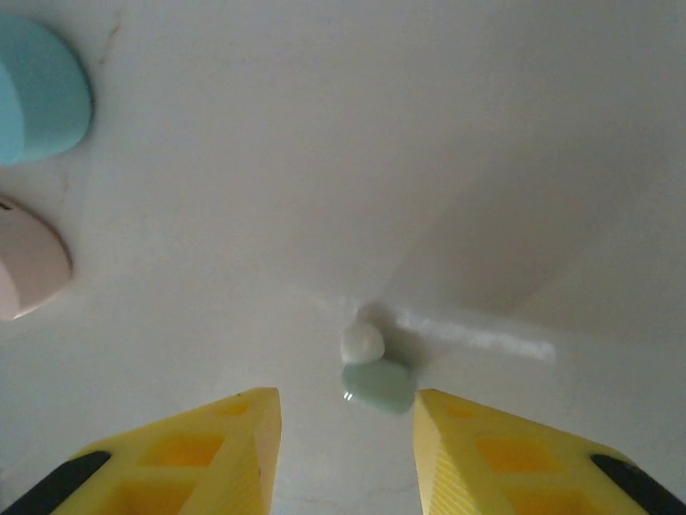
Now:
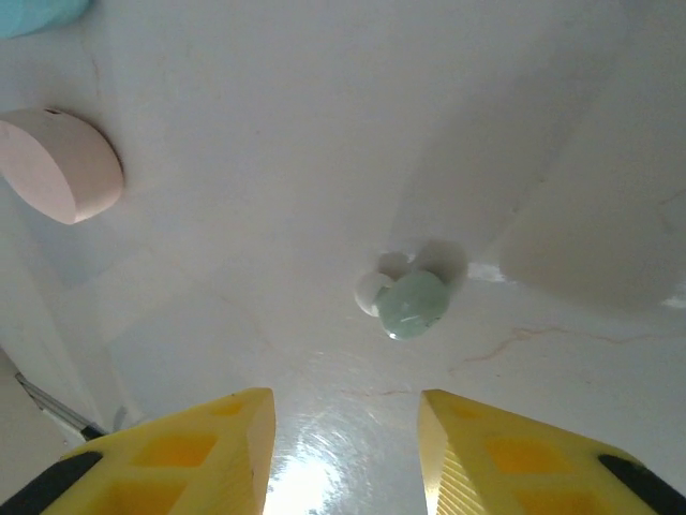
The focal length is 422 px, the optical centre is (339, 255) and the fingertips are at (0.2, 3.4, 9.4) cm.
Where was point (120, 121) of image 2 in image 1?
[81, 228]
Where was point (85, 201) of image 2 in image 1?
[31, 298]
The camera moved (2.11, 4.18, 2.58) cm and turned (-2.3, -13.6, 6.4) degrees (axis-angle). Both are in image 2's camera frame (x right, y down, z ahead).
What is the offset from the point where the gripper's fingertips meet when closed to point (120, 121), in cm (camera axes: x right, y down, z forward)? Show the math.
Match in image 1: (81, 228)
Lens distortion: small
Without the rotation = (81, 228) rotated by (2.3, 13.6, -6.4) degrees = (201, 235)
Parallax in y = 235 − 121 = 114 px
Pixels from centre = 235 − 255 = -20 px
Depth = (focal length × move down − pixels from centre × move ahead) / parallax = (422 × 4.18 − (-20) × 2.58) / 114 = (1763.96 − (-51.6)) / 114 = 1815.56 / 114 = 15.9 cm
Right of the camera ≈ -8.4 cm
Down from the camera ≈ -5.1 cm
From the fingertips = (right, down, depth) − fingertips = (-8.4, -5.1, 15.9) − (0.2, 3.4, 9.4) = (-8.6, -8.5, 6.5) cm
Between the fingers? no
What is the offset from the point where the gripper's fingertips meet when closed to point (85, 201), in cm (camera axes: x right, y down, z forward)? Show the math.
Match in image 1: (31, 298)
Lens distortion: small
Without the rotation = (31, 298) rotated by (2.3, 13.6, -6.4) degrees = (169, 301)
Parallax in y = 301 − 201 = 100 px
Pixels from centre = 301 − 255 = 46 px
Depth = (focal length × move down − pixels from centre × move ahead) / parallax = (422 × 4.18 − 46 × 2.58) / 100 = (1763.96 − 118.68) / 100 = 1645.28 / 100 = 16.5 cm
Right of the camera ≈ -10.1 cm
Down from the camera ≈ -2.2 cm
From the fingertips = (right, down, depth) − fingertips = (-10.1, -2.2, 16.5) − (0.2, 3.4, 9.4) = (-10.3, -5.6, 7.1) cm
Between the fingers? no
